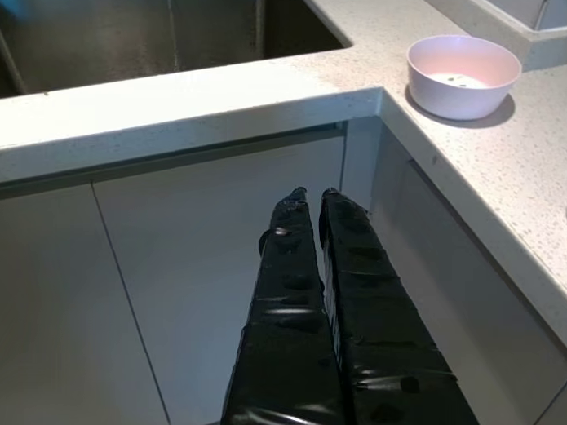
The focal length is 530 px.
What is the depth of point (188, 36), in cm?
97.3
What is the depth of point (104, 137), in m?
0.53
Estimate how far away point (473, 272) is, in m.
0.52
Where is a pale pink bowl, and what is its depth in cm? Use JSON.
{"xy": [465, 71], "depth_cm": 59.6}
